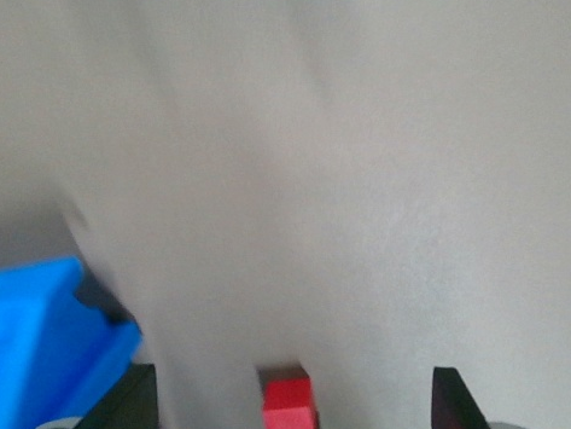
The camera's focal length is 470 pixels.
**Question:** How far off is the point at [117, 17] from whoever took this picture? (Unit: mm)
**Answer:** 292 mm

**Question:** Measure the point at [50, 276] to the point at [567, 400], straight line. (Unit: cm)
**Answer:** 37.7 cm

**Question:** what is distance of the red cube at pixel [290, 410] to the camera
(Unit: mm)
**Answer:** 313 mm

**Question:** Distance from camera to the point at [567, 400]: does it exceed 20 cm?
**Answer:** yes

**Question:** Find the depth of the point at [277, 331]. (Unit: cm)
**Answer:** 35.4 cm

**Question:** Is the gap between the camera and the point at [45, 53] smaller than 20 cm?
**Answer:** no

